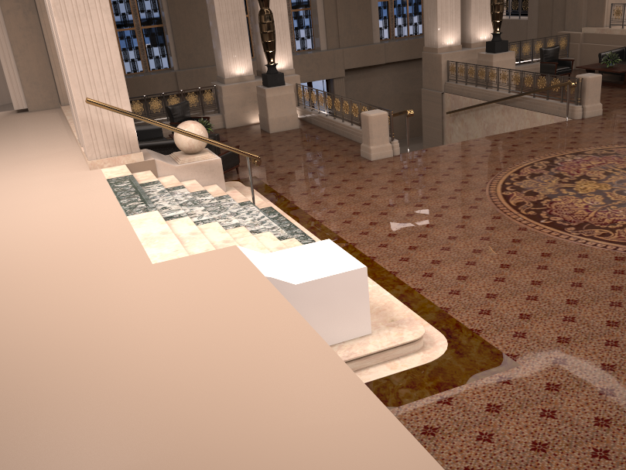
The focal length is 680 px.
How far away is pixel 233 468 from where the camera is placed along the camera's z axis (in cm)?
331

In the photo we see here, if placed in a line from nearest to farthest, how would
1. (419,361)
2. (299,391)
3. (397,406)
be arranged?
(299,391) < (397,406) < (419,361)

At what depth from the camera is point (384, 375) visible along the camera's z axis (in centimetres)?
572

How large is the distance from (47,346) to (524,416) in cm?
349

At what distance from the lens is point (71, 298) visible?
5477 millimetres

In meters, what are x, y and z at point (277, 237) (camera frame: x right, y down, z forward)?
(-0.43, 0.03, 8.29)

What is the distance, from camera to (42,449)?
3.61 m

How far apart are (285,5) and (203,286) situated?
1241cm

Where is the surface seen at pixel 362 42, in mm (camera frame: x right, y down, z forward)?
(1753, -6711, 24587)

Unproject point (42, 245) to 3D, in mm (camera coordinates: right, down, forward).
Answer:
(-2652, 105, 6776)

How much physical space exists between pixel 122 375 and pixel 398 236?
5119 mm

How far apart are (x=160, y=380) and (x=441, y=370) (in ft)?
8.42

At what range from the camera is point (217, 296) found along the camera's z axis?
17.2ft

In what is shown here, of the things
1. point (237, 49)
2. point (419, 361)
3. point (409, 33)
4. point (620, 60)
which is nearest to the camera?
point (419, 361)

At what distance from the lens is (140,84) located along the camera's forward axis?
21.9 m

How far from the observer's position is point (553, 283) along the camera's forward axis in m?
7.05

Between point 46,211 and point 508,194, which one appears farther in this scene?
point 508,194

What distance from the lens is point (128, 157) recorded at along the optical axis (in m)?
9.66

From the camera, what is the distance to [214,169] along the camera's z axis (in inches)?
401

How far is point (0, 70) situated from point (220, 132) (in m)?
9.20

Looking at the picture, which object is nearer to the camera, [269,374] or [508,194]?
[269,374]

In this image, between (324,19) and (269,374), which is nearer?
(269,374)

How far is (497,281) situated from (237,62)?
10866 millimetres
